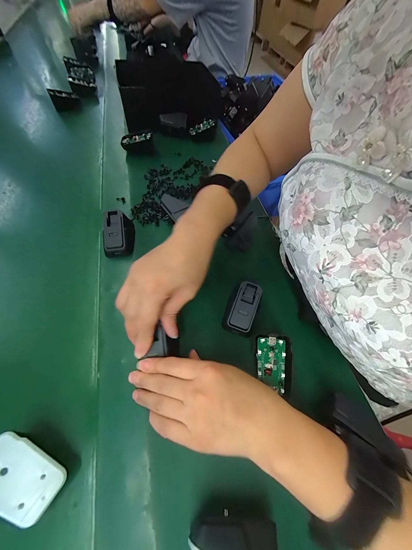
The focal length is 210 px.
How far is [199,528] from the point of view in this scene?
166mm

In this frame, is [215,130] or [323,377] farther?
[215,130]

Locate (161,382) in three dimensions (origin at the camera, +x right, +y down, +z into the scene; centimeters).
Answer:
(-4.3, 10.3, 20.7)

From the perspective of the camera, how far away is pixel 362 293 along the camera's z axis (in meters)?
0.155

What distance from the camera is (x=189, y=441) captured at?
0.175 meters

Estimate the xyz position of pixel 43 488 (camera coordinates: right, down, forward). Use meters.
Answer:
(-0.137, 0.180, 0.181)

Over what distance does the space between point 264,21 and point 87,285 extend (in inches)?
103.67

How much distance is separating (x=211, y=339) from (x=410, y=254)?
0.216 meters

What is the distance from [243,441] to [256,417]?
2.1cm

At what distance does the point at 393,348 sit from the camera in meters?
0.138

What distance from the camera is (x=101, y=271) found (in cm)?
31.9

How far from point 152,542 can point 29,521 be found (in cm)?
10.0

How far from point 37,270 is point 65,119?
113.5cm

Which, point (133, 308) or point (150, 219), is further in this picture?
point (150, 219)

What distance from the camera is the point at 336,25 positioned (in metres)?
0.190

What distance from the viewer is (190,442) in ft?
0.575

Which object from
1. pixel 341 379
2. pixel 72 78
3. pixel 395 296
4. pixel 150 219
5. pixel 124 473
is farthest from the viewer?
pixel 72 78

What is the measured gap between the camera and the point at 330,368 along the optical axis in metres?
0.266

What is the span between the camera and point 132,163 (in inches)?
18.27

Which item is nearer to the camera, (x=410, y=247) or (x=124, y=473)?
(x=410, y=247)

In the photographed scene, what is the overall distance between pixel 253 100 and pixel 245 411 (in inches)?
30.17

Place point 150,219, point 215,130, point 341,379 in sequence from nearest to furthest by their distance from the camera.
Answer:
1. point 341,379
2. point 150,219
3. point 215,130

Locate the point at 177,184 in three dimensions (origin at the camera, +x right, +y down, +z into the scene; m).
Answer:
(-0.058, -0.182, 0.431)
